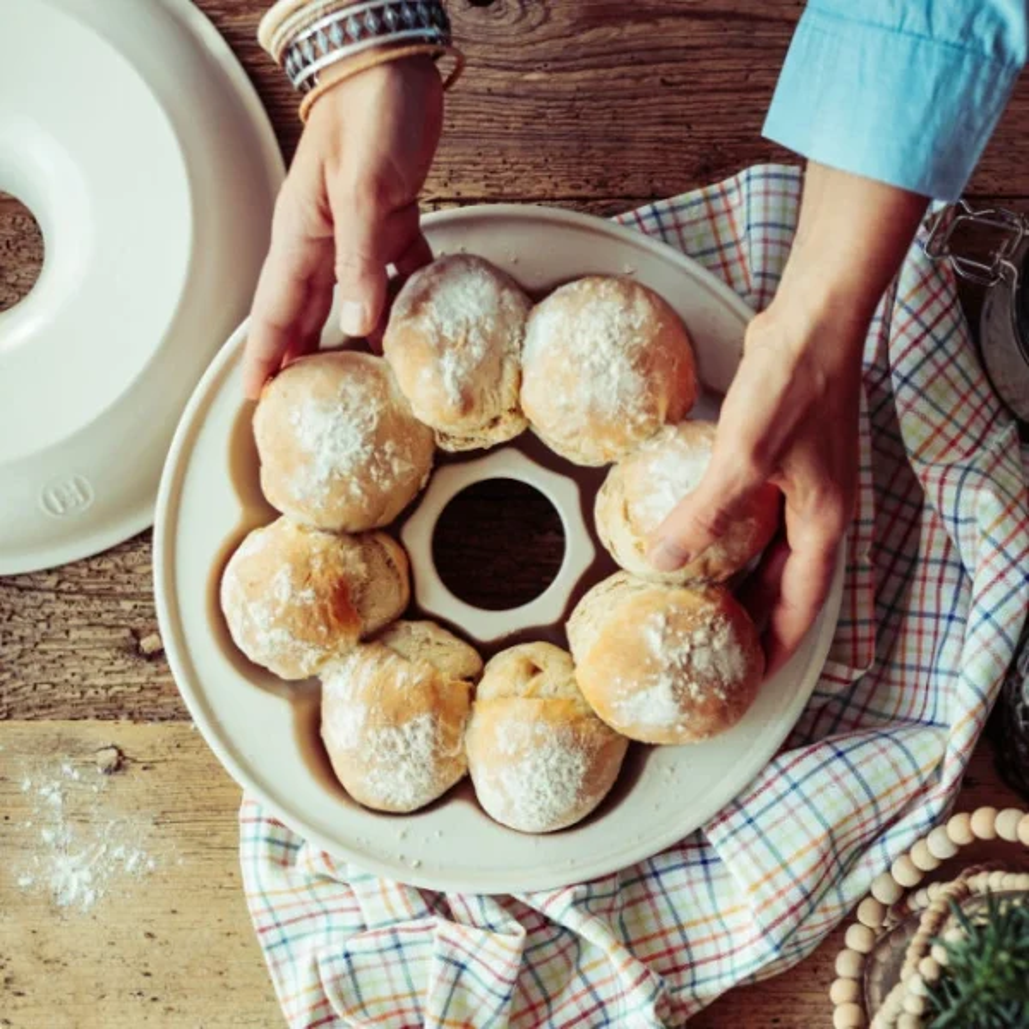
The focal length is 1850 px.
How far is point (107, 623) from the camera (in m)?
0.968
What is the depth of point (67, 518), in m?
0.945
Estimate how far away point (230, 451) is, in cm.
89.0
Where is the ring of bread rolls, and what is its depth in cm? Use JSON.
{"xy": [361, 575], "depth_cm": 86.8}
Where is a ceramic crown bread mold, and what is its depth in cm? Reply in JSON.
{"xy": [273, 710], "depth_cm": 88.7}
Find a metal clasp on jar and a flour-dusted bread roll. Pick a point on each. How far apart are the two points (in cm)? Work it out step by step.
Metal clasp on jar: pixel (997, 254), depth ≈ 90.3 cm
Flour-dusted bread roll: pixel (539, 741), depth ≈ 84.2 cm
Gap in the image plane ≈ 32.1 cm
Depth gap = 90.3 - 84.2 = 6.1 cm
Straight-line distance = √(gap in the image plane² + depth gap²) = √(32.1² + 6.1²) = 32.7 cm
